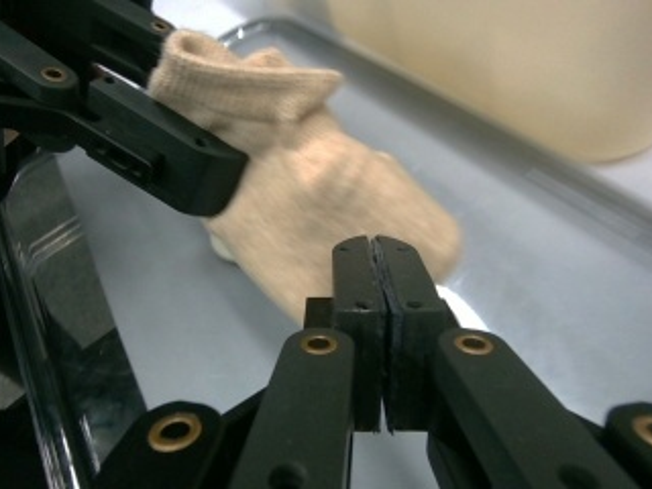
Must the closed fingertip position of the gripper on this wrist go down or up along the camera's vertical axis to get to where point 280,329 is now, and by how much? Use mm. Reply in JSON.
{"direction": "down", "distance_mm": 23}

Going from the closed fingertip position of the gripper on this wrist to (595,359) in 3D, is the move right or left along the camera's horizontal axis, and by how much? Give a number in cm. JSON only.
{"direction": "right", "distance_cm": 6.6}

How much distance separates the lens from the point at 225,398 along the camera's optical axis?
0.145m

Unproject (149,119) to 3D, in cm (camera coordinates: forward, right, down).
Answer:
(9.1, -3.6, -2.6)

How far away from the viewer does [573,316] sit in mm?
132

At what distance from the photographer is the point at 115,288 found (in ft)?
0.610

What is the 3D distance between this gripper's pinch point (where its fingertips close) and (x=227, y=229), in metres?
0.038

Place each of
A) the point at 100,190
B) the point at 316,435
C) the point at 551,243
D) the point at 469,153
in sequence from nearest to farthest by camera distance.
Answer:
1. the point at 316,435
2. the point at 551,243
3. the point at 469,153
4. the point at 100,190

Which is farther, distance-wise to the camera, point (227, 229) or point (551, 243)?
point (551, 243)

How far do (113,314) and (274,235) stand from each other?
0.353ft

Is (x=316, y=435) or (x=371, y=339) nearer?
(x=316, y=435)

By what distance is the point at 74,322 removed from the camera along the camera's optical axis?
0.587 ft

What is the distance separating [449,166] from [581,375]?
0.092m

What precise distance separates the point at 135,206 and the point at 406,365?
17.9cm

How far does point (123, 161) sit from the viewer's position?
0.107m

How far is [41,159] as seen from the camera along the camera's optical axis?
257 mm

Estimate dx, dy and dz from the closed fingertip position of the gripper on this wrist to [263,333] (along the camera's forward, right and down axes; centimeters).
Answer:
(4.4, -3.2, 2.5)

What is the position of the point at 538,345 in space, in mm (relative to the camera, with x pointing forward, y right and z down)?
(130, 63, 30)

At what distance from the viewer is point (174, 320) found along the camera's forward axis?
0.169 m

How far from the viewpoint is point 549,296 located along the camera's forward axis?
0.453 ft

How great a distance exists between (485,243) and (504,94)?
6.0 centimetres

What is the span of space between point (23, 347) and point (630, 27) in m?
0.229

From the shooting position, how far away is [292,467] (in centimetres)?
4.6

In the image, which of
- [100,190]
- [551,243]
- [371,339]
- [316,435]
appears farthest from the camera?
[100,190]

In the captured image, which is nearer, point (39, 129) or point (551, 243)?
point (39, 129)

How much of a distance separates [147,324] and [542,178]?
16.0 centimetres

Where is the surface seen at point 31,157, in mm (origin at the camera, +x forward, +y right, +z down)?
(258, -171, -50)
